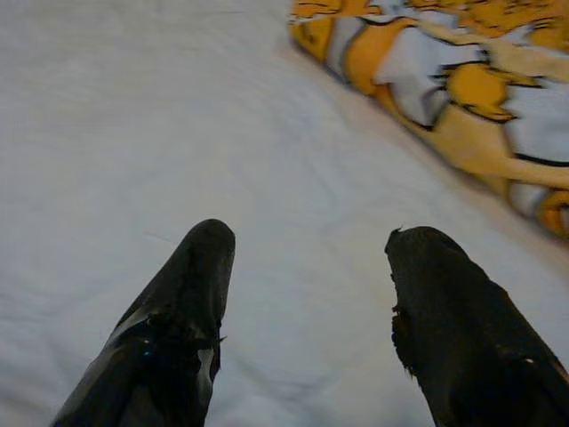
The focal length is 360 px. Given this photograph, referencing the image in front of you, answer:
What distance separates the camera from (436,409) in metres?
0.07

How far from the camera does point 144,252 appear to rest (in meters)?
0.27

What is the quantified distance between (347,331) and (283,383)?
2.10 inches

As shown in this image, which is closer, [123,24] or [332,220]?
[332,220]

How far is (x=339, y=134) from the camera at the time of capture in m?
0.36

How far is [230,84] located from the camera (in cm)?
43.0

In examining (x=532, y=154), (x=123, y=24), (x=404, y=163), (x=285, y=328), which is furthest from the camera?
(x=123, y=24)

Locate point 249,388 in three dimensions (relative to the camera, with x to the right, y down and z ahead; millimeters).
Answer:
(-22, 113, 228)

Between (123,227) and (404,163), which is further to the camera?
(404,163)

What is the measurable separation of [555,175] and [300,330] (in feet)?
0.73

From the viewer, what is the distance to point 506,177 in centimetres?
28.9

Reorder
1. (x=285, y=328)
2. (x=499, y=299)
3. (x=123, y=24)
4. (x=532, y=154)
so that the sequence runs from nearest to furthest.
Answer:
(x=499, y=299)
(x=285, y=328)
(x=532, y=154)
(x=123, y=24)

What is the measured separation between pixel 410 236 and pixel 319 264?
17.6 cm

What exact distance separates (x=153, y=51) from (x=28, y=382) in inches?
16.40

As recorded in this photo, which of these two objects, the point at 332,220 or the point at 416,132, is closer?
the point at 332,220

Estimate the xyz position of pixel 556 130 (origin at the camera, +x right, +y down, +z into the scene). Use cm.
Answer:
(22.1, -6.5, 28.9)

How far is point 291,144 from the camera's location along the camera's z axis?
355mm

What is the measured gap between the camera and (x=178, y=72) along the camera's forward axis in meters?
0.45

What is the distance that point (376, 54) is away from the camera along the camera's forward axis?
1.252 feet

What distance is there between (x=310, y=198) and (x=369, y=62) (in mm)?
186

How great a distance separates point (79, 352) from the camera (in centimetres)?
23.7

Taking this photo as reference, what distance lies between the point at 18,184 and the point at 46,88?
16.6cm

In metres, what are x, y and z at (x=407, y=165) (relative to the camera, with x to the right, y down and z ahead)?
(0.114, -0.042, 0.332)
